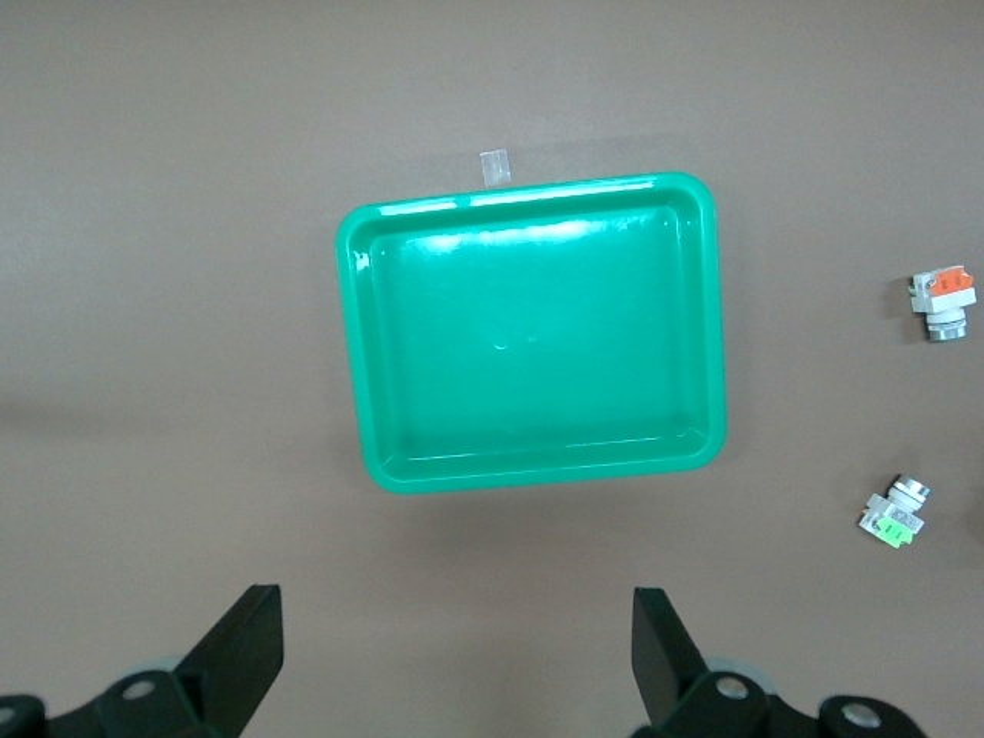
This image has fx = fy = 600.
To aim the arm at the green tray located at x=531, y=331, jog it 0.04 meters to the right and 0.07 meters up.
The forward offset of the green tray from the gripper's fingertips along the gripper's pointing direction is 0.41 meters.
